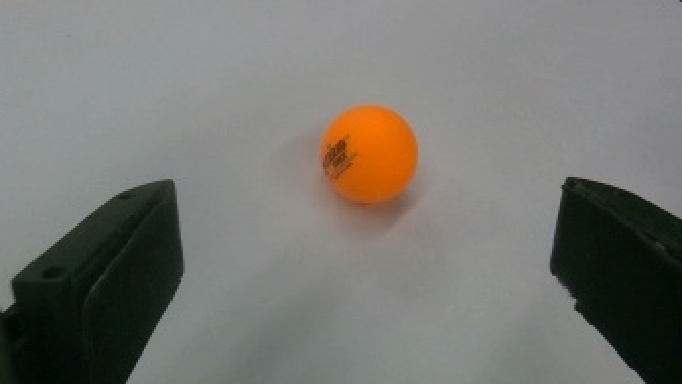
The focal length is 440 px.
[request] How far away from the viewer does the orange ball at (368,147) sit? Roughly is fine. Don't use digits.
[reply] sixteen centimetres
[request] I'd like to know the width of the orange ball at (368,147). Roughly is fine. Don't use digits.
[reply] four centimetres
